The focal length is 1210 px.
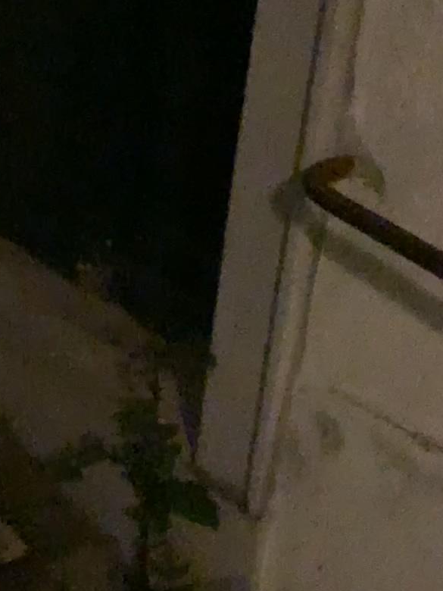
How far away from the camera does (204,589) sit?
5.37 feet

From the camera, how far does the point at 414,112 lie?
129cm

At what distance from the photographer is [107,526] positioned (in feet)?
5.99

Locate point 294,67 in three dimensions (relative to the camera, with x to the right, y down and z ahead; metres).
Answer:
(0.08, -0.26, 1.38)

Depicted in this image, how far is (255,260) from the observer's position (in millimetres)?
1494

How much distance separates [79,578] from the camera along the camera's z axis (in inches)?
69.8

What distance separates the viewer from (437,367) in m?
1.33

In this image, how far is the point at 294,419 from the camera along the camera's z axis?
4.90ft

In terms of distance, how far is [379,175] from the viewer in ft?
4.41

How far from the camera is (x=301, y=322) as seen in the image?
1470mm
